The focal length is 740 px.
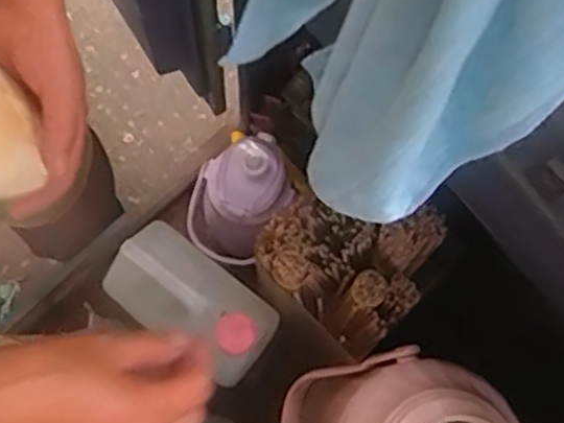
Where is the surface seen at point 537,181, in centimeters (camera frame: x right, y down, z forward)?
(13.3, -1.6, 38.5)

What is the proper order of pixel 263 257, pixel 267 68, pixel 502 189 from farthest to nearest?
pixel 267 68 > pixel 263 257 > pixel 502 189

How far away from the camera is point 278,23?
340 mm

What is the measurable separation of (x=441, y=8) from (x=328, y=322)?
0.401 m

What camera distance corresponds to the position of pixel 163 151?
3.728 feet

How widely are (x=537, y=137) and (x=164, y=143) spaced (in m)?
0.837

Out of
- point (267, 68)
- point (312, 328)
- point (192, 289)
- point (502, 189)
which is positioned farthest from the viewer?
point (312, 328)

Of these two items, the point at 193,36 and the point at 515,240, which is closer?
the point at 515,240

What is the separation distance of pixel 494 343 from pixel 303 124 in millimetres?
303

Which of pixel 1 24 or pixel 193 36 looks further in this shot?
pixel 193 36

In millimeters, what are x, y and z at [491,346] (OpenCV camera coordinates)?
(219, 141, 777)

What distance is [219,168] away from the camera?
0.722 meters

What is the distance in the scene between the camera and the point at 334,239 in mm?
582

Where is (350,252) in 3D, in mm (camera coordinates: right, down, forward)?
(54, 32, 579)

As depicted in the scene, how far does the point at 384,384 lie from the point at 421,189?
235mm

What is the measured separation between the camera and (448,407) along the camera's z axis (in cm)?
49.8

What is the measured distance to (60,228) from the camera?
0.973 m

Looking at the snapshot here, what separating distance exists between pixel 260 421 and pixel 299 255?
1.001ft

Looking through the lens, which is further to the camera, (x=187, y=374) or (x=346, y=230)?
(x=346, y=230)

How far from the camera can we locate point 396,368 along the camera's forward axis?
566 mm

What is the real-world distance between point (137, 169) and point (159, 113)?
0.100 metres

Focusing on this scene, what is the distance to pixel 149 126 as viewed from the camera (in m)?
1.158

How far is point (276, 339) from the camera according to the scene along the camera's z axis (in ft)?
2.733
